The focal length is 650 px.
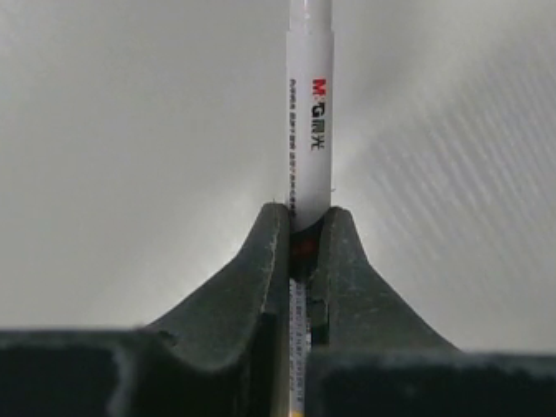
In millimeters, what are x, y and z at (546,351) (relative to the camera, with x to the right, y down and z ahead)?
(95, 51, 226)

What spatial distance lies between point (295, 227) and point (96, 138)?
0.08 meters

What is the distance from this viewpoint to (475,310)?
0.716ft

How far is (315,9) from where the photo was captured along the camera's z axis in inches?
4.97

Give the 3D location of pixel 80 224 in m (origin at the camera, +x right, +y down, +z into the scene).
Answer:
(-0.057, 0.004, 0.197)

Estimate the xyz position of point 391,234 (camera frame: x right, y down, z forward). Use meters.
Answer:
(0.036, 0.008, 0.206)

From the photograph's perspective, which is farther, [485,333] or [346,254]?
[485,333]

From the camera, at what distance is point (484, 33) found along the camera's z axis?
188 mm

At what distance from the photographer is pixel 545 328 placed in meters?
0.22

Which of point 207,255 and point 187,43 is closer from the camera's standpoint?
point 187,43

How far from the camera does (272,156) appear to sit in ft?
0.64

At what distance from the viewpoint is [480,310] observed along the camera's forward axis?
21.8 cm

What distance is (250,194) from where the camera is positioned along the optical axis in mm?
198

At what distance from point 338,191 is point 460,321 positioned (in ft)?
0.21

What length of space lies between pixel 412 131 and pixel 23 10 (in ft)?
0.38

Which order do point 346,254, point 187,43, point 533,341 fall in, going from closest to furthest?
point 346,254 → point 187,43 → point 533,341

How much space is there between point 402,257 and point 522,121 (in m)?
0.06

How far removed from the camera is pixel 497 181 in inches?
8.02

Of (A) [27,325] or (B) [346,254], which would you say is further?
(A) [27,325]

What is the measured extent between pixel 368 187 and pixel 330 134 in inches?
2.59

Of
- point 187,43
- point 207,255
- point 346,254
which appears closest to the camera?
point 346,254

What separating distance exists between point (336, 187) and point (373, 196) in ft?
0.04

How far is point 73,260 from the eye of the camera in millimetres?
201
